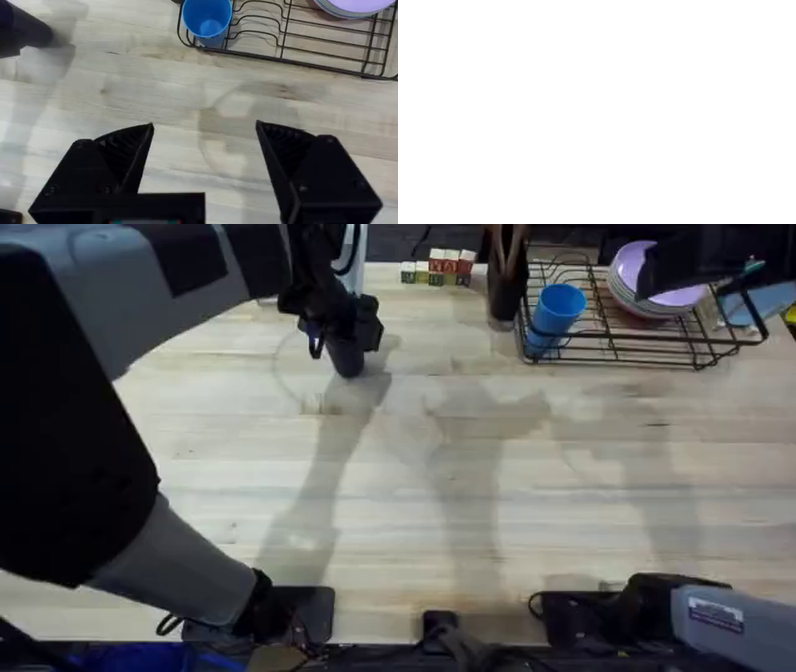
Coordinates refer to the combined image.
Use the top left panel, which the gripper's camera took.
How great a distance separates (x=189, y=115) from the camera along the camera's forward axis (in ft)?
1.56

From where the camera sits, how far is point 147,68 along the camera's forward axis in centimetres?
48.0

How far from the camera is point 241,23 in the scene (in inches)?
18.23

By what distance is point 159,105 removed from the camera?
1.576ft

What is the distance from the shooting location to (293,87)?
45.9 cm

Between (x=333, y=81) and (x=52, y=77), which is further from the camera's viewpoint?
(x=52, y=77)

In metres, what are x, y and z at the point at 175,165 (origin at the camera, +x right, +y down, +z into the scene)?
(-0.056, 0.119, 0.481)

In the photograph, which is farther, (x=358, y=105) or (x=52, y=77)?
(x=52, y=77)

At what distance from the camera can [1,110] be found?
508 mm

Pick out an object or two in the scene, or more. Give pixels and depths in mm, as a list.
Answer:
- rack (298, 50): 454 mm

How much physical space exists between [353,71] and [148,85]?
0.40 m

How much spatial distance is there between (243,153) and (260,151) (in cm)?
3.3

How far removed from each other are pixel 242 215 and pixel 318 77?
32.1 cm

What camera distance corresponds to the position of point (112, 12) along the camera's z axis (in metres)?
0.48

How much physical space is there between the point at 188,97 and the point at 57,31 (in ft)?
1.05

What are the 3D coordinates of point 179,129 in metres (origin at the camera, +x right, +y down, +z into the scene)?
(-0.047, 0.044, 0.479)

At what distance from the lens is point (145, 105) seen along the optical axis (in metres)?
0.48
